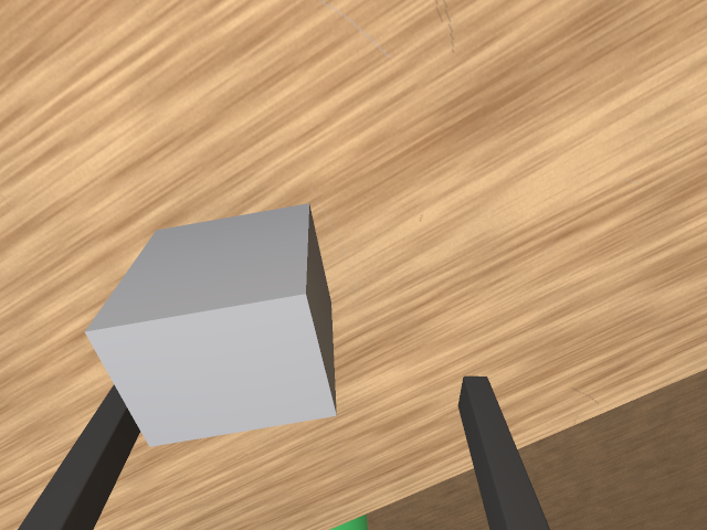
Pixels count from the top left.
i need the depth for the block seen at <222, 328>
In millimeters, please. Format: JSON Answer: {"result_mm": 81}
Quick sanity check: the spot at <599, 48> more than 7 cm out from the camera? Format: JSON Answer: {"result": true}
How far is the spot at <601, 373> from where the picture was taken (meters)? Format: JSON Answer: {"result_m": 0.149}
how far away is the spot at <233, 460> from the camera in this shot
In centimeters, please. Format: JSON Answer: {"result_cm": 15.7}
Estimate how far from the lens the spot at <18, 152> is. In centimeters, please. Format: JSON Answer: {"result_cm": 10.3}
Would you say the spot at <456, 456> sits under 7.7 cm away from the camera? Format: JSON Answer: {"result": false}
